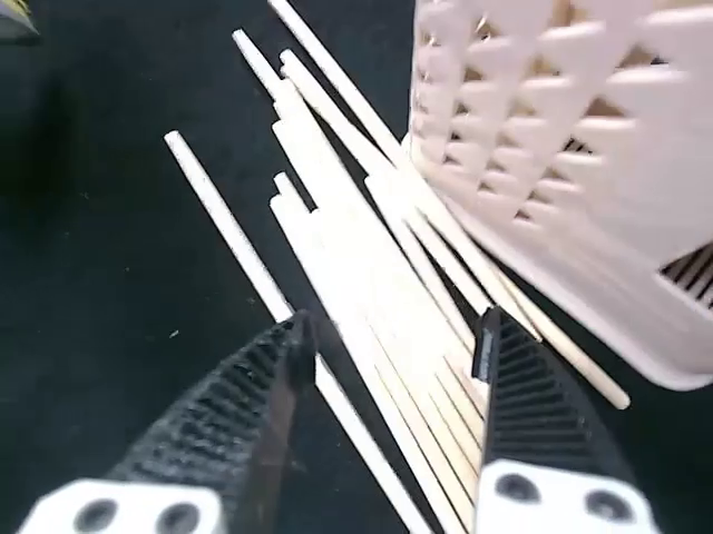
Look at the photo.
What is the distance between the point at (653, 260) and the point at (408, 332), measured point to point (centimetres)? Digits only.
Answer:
9.0
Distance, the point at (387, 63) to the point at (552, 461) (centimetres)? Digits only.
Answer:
21.3
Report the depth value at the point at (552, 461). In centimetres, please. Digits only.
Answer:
8.3
